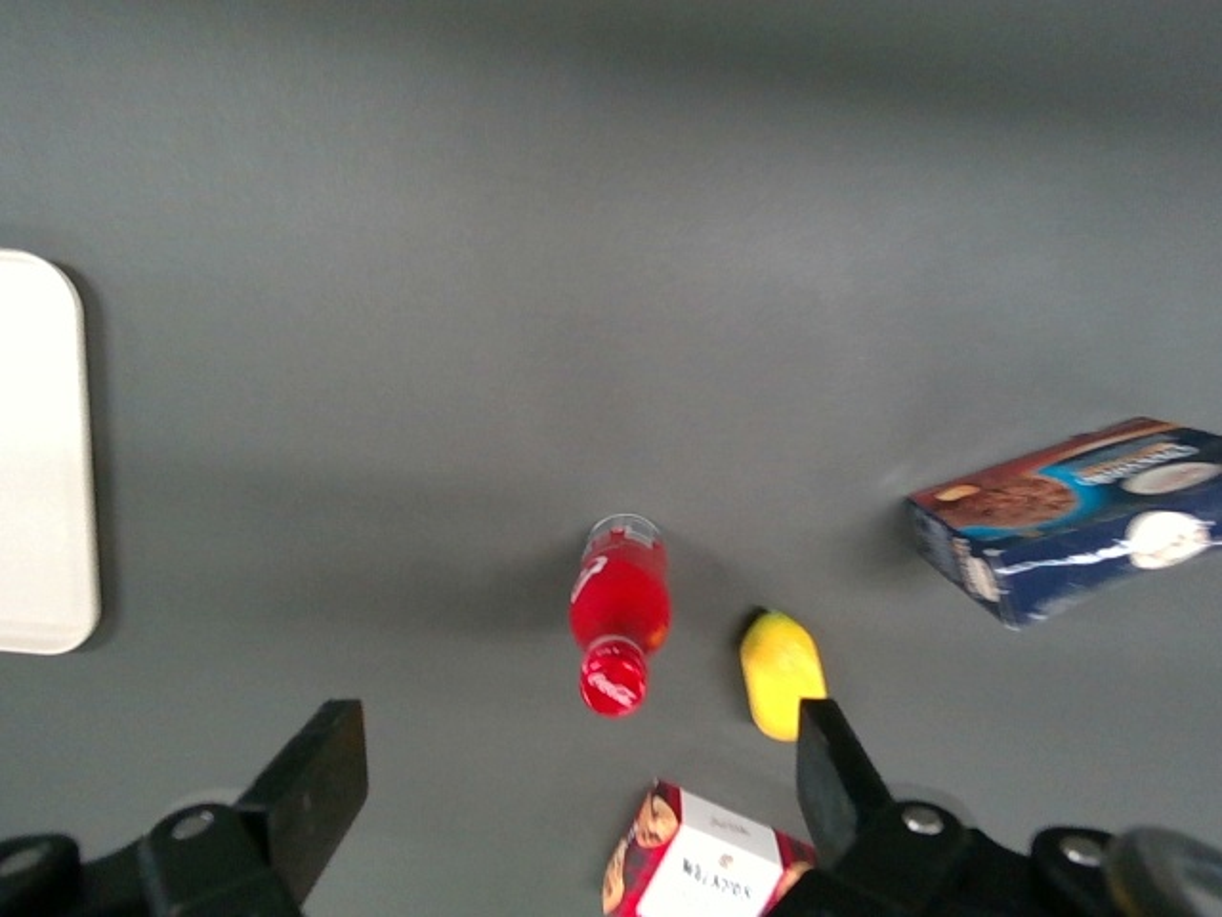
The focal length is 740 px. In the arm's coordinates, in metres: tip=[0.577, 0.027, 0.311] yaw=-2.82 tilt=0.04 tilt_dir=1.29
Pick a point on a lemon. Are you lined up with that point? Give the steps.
Lemon: at (778, 654)
Where the gripper would land: (618, 461)
Error right in the picture ≈ 0.098 m
Error up in the picture ≈ -0.117 m
Picture right, in the arm's axes = (cos(yaw), sin(yaw)) = (cos(-2.82), sin(-2.82)) = (-0.949, -0.316)
Picture up, in the arm's axes = (-sin(yaw), cos(yaw)) = (0.316, -0.949)
Move = error right · picture right + error up · picture up = 0.098 · (-0.949, -0.316) + (-0.117) · (0.316, -0.949) = (-0.130, 0.080) m
Target = tip + move = (0.577, 0.027) + (-0.130, 0.080) = (0.447, 0.107) m
Distance to move = √((-0.130)² + 0.080²) = 0.153 m
Lined up (within 0.02 m)? 0.153 ≥ 0.02, so no
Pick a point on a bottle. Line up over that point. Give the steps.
Bottle: at (621, 600)
Where the gripper would land: (618, 461)
Error right in the picture ≈ 0.004 m
Error up in the picture ≈ -0.047 m
Picture right, in the arm's axes = (cos(yaw), sin(yaw)) = (cos(-2.82), sin(-2.82)) = (-0.949, -0.316)
Picture up, in the arm's axes = (-sin(yaw), cos(yaw)) = (0.316, -0.949)
Move = error right · picture right + error up · picture up = 0.004 · (-0.949, -0.316) + (-0.047) · (0.316, -0.949) = (-0.019, 0.043) m
Target = tip + move = (0.577, 0.027) + (-0.019, 0.043) = (0.558, 0.070) m
Distance to move = √((-0.019)² + 0.043²) = 0.047 m
Lined up to begin with (within 0.02 m)? 0.047 ≥ 0.02, so no
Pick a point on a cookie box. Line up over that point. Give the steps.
Cookie box: at (1117, 501)
Where the gripper would land: (618, 461)
Error right in the picture ≈ 0.259 m
Error up in the picture ≈ -0.008 m
Picture right, in the arm's axes = (cos(yaw), sin(yaw)) = (cos(-2.82), sin(-2.82)) = (-0.949, -0.316)
Picture up, in the arm's axes = (-sin(yaw), cos(yaw)) = (0.316, -0.949)
Move = error right · picture right + error up · picture up = 0.259 · (-0.949, -0.316) + (-0.008) · (0.316, -0.949) = (-0.248, -0.074) m
Target = tip + move = (0.577, 0.027) + (-0.248, -0.074) = (0.329, -0.047) m
Distance to move = √((-0.248)² + (-0.074)²) = 0.259 m
Lined up to begin with (within 0.02 m)? 0.259 ≥ 0.02, so no
